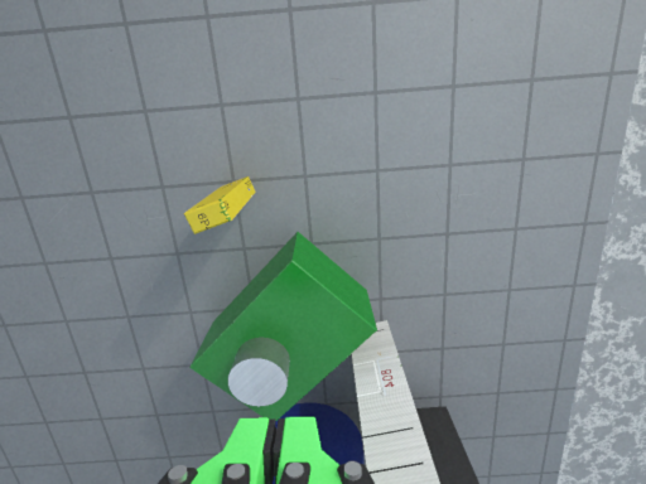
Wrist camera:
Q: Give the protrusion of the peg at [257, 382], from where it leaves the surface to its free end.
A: ~16 mm
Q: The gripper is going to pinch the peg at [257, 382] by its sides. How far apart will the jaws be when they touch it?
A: ~27 mm
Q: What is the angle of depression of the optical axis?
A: ~71°
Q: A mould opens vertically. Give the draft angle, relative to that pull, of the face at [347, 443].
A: ~0°
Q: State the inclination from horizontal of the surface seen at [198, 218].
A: ~1°
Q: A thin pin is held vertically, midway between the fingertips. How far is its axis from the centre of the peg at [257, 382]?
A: ~22 mm
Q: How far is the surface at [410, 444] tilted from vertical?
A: ~0°
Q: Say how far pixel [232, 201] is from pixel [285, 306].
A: ~55 mm
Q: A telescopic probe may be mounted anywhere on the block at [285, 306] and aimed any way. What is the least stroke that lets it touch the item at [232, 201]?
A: ~32 mm
